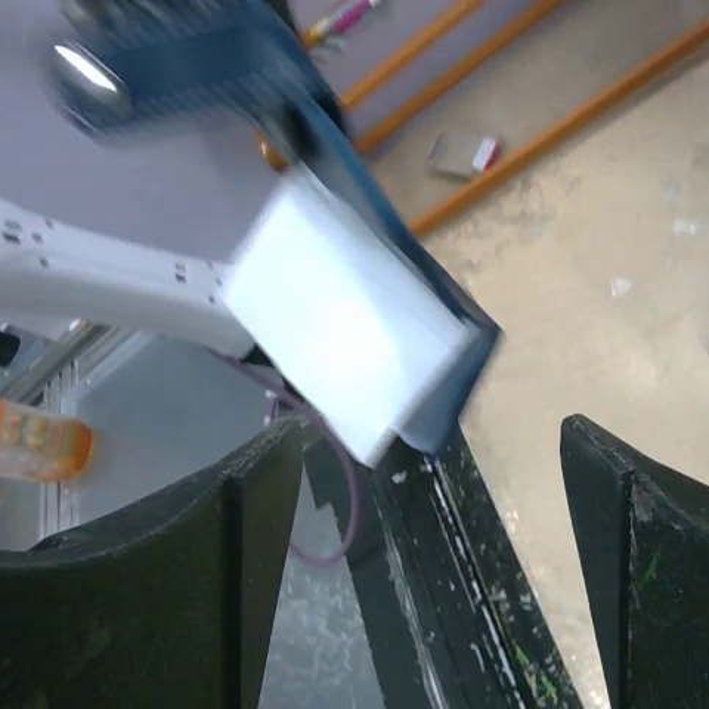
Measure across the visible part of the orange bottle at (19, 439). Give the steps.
True size ~ 9.3 cm
Endpoints: (15, 477), (24, 405)
Size in pixels = sqrt((24 - 15)**2 + (477 - 405)**2) = 73 px
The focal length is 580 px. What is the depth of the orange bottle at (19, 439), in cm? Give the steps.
Distance from the camera = focal length * true size / size in pixels = 580 * 9.3 / 73 = 73.9 cm
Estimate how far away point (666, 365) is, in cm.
44.1
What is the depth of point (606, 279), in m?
0.492
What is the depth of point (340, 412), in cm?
19.5
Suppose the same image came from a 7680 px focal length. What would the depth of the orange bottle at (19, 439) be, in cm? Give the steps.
Distance from the camera = focal length * true size / size in pixels = 7680 * 9.3 / 73 = 978.4 cm
